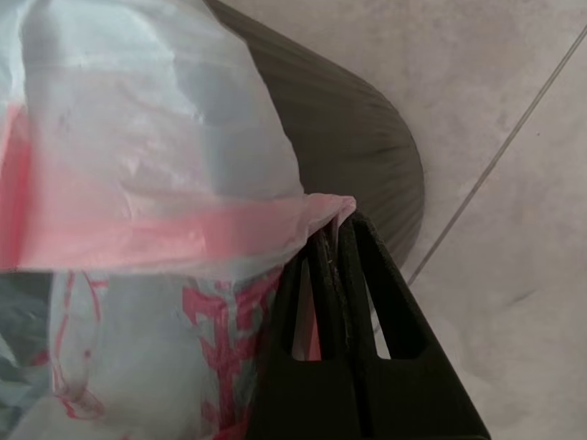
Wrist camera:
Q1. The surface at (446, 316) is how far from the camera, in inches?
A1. I'd estimate 14.7 inches.

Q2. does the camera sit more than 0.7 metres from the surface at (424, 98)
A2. nope

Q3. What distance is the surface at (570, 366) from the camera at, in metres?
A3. Roughly 0.347 metres.

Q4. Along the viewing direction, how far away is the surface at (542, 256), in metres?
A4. Estimated at 0.338 metres.

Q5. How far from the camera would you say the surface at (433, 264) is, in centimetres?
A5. About 36.7 centimetres.

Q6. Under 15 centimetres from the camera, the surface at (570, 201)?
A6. nope

